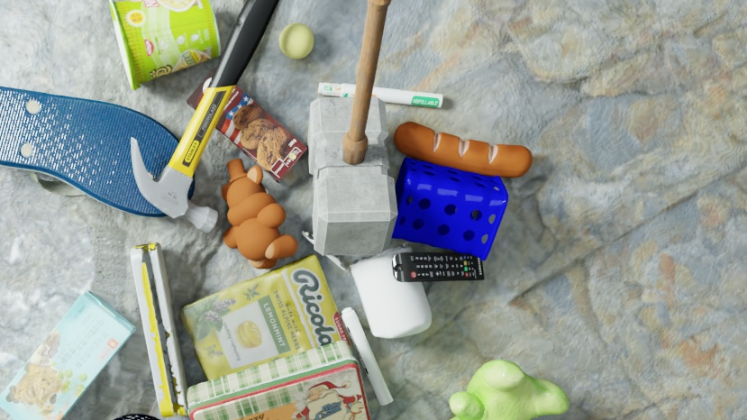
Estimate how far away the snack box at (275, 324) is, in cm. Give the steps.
Endpoints: (194, 349), (332, 296)
Real span ≈ 17.8 cm
Apparent span = √((332 - 194)² + (349 - 296)²) = 148 px
Focal length ≈ 830 px
Depth = focal length · real span / apparent span = 830 · 17.8 / 148 = 99.8 cm
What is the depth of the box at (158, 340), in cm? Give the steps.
Endpoints: (144, 244), (175, 415)
Real span ≈ 20.6 cm
Apparent span = √((175 - 144)² + (415 - 244)²) = 174 px
Depth = focal length · real span / apparent span = 830 · 20.6 / 174 = 98.3 cm
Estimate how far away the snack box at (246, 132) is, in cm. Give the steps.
Endpoints: (199, 85), (293, 165)
Real span ≈ 14.4 cm
Apparent span = √((293 - 199)² + (165 - 85)²) = 123 px
Depth = focal length · real span / apparent span = 830 · 14.4 / 123 = 97.2 cm
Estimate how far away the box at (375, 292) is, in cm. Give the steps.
Endpoints: (326, 256), (430, 326)
Real span ≈ 14.8 cm
Apparent span = √((430 - 326)² + (326 - 256)²) = 125 px
Depth = focal length · real span / apparent span = 830 · 14.8 / 125 = 98.3 cm
